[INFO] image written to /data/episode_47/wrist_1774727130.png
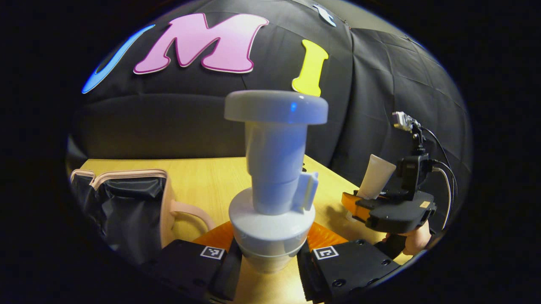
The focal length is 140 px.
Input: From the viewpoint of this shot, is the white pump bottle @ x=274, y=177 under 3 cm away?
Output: No
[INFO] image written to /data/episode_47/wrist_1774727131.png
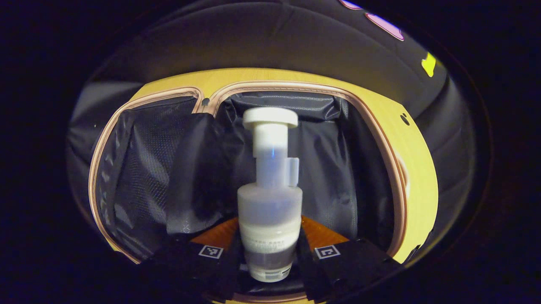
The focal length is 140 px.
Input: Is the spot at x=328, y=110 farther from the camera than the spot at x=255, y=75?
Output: No
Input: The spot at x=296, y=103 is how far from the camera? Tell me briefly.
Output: About 18.8 cm from the camera.
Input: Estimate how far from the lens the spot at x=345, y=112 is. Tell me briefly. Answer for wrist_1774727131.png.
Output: Approximately 19.4 cm.
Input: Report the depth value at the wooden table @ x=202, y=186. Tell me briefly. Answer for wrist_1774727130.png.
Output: 30.9 cm.
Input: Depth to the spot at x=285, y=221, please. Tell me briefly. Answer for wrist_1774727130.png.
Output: Estimated at 6.6 cm.
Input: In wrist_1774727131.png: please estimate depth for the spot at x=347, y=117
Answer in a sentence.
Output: The spot at x=347, y=117 sits about 19.5 cm away.
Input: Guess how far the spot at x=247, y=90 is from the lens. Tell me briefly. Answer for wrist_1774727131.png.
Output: Roughly 17.7 cm from the viewpoint.
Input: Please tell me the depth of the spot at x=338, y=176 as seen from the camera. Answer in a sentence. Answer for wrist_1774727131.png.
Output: It's 18.9 cm away.
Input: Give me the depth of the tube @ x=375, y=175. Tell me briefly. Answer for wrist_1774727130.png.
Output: Maybe 20.2 cm.
